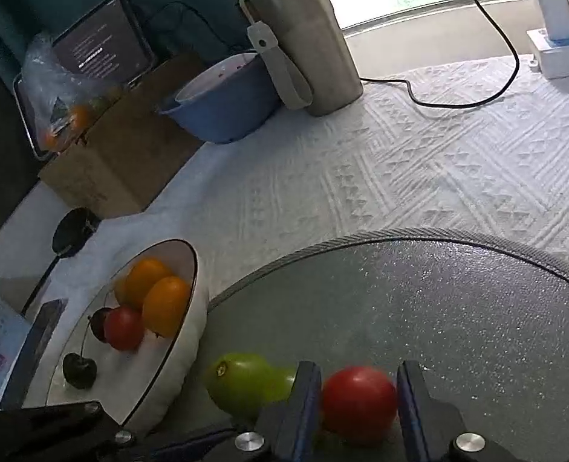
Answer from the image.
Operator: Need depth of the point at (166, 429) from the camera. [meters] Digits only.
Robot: 0.180
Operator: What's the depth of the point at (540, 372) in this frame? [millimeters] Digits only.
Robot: 100
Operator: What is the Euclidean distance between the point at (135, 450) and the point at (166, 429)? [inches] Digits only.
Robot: 2.9
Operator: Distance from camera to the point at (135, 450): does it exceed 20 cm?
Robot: No.
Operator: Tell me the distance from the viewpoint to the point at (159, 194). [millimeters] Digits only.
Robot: 476
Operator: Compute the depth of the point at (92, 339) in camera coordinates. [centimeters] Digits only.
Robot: 27.8
